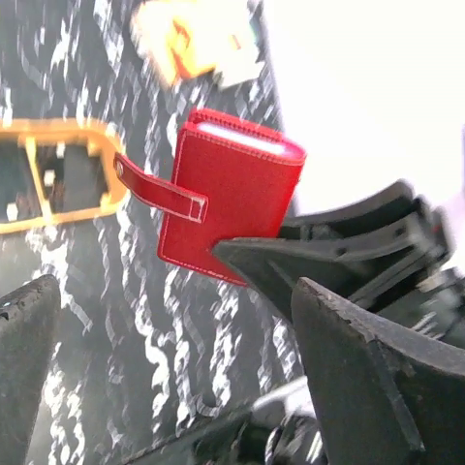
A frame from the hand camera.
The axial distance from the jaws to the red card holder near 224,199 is 9.9 cm.
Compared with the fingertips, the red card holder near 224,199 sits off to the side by 2.8 cm to the right.
